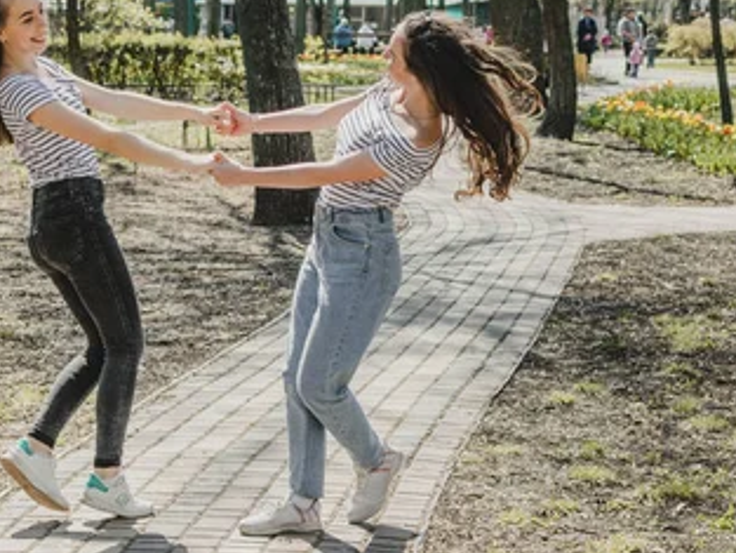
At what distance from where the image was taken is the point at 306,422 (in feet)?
16.3

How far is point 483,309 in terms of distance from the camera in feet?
30.2

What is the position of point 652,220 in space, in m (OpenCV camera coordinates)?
(2.41, -0.48, 13.78)

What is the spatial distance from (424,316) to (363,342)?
4174mm

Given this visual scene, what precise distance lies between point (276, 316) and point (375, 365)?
154cm

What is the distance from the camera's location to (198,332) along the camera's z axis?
8.58m

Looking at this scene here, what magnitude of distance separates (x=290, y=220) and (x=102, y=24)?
758 inches

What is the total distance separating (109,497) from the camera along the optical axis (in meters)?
5.07

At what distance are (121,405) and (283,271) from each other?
561 cm

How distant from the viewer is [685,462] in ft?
20.2

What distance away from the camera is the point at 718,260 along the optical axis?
11.4 meters

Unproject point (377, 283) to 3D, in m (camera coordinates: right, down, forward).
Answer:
(0.03, 0.02, 4.74)

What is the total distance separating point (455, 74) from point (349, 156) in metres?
0.38

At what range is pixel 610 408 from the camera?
7.01 meters

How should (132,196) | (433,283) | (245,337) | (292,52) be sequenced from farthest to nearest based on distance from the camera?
(132,196)
(292,52)
(433,283)
(245,337)

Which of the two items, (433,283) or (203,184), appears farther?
(203,184)

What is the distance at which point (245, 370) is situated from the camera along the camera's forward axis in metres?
7.59

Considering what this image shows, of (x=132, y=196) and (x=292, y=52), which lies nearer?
(x=292, y=52)

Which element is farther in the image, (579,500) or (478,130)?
(579,500)

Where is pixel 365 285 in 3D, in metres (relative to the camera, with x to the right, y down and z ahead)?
(-0.01, 0.03, 4.72)

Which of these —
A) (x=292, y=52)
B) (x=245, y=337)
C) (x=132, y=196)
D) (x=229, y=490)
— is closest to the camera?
(x=229, y=490)

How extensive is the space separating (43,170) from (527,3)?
17983mm

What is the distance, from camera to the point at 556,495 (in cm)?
567
